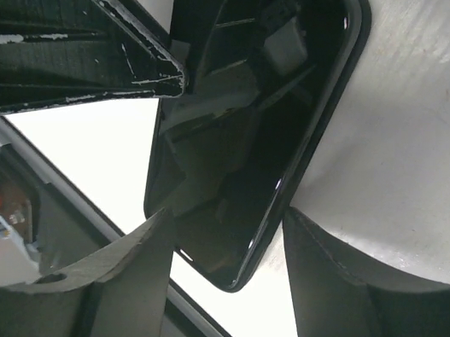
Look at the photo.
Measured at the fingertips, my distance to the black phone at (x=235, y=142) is 0.03 meters.
